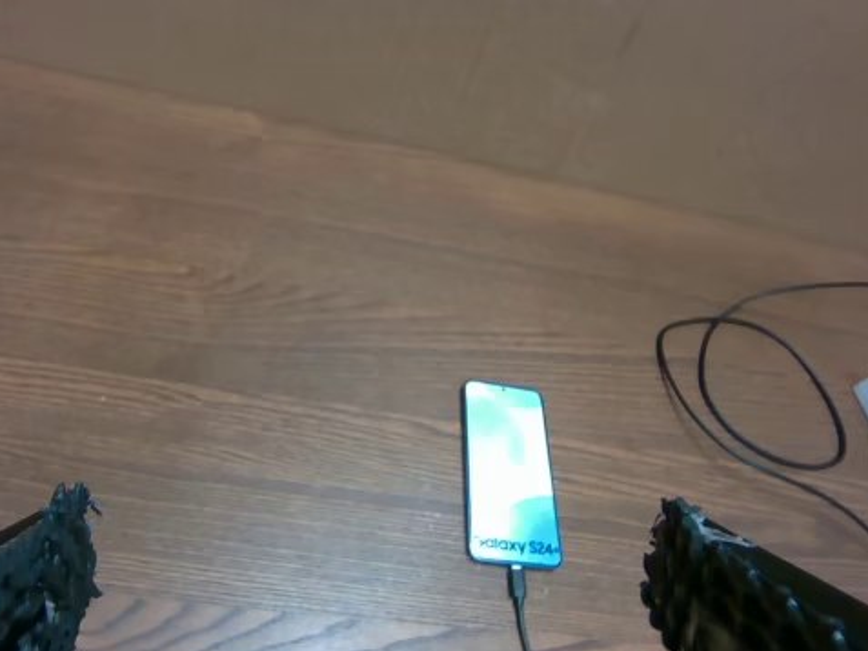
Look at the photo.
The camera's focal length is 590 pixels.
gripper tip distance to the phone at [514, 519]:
404 mm
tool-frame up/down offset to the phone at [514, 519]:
269 mm down
